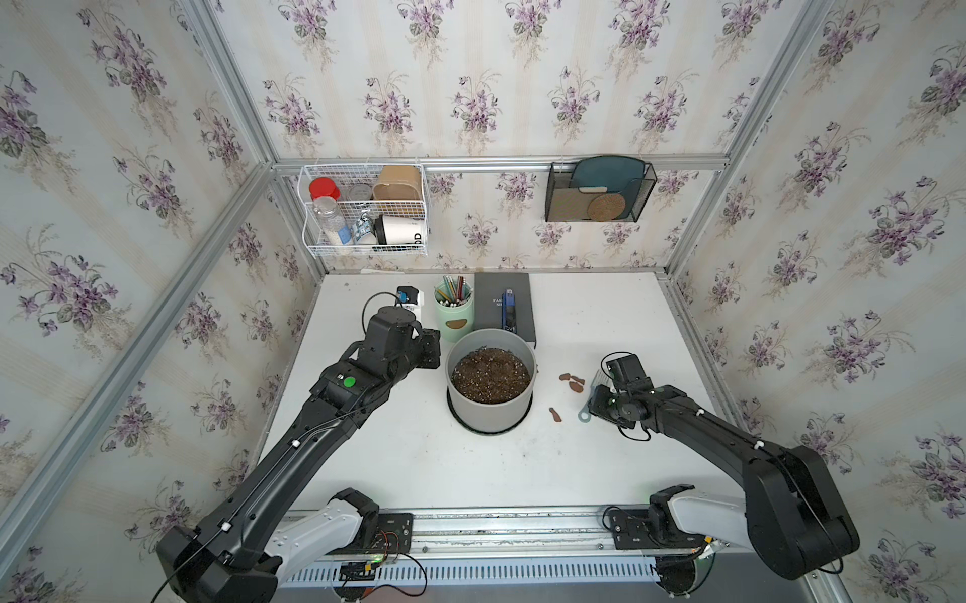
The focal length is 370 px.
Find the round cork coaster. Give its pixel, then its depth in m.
(603, 208), 0.992 m
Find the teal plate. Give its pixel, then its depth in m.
(621, 175), 0.950 m
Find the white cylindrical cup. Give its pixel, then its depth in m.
(389, 230), 0.937 m
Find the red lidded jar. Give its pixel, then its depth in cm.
(321, 187), 93.2 cm
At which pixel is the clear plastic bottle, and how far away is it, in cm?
(330, 225), 92.2 cm
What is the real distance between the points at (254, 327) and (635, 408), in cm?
89.3
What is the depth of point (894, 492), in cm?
62.6
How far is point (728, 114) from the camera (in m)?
0.900
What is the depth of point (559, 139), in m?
0.951
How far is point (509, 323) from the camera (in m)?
0.993
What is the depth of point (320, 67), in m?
0.812
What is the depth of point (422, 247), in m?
0.957
